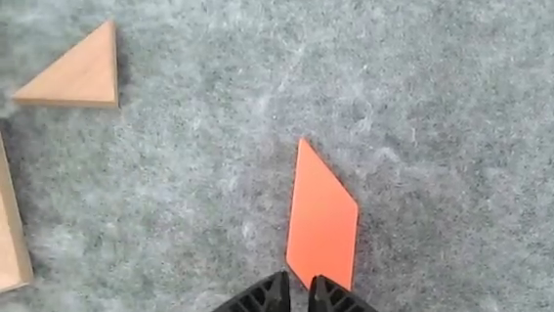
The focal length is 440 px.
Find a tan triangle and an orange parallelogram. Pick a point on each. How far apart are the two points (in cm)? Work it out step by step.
Tan triangle: at (81, 79), depth ~ 16.4 cm
Orange parallelogram: at (324, 211), depth ~ 16.8 cm
Difference across the image ~ 10.3 cm
Depth difference = 16.8 - 16.4 = 0.4 cm
Straight-line distance = sqrt(difference across the image**2 + depth difference**2) = sqrt(10.3**2 + 0.4**2) = 10.3 cm
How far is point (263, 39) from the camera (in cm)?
18.4
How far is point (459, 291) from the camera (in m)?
0.179
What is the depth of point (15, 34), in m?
0.172
